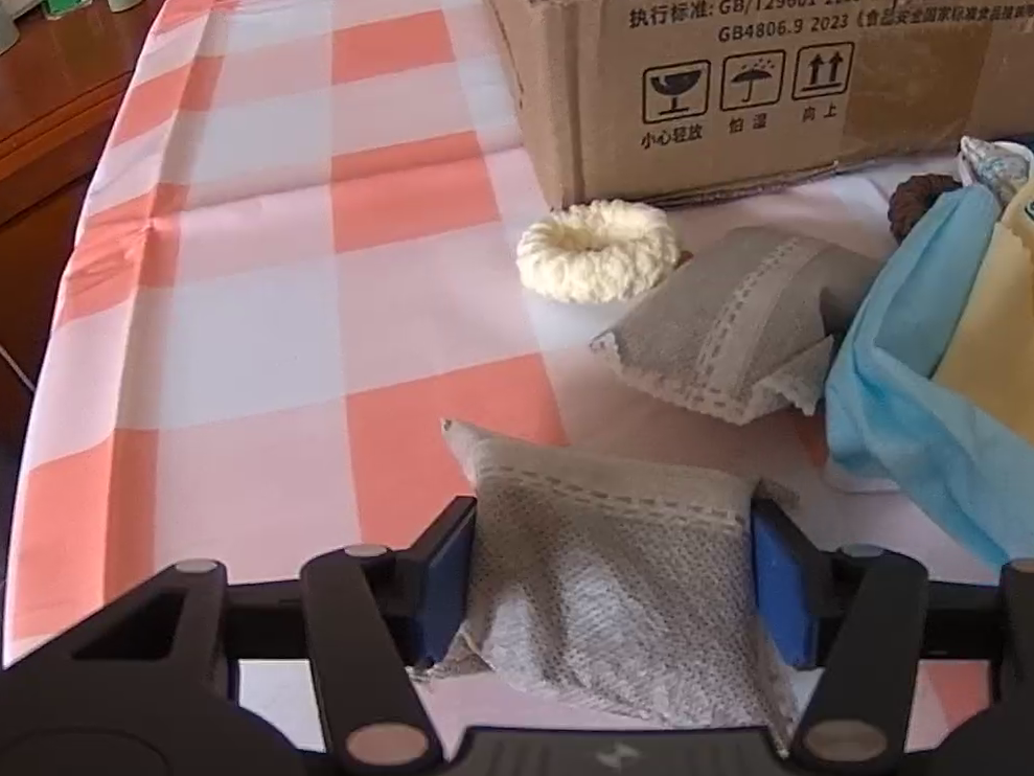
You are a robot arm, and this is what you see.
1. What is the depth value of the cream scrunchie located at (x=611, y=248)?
Around 8.1 inches.
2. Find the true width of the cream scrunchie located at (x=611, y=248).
Around 1.7 inches across.
